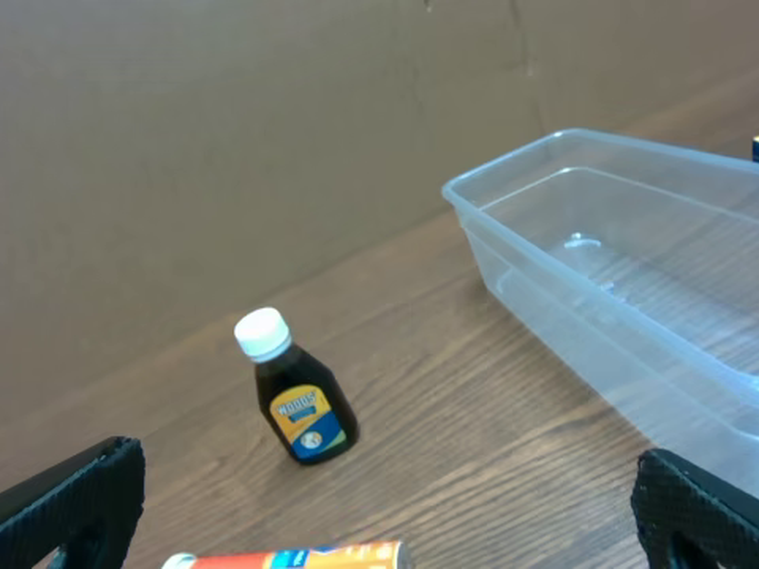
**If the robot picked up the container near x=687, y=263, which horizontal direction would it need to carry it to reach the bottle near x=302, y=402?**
left

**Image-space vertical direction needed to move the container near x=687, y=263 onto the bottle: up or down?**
down

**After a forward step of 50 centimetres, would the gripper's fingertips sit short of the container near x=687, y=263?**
no

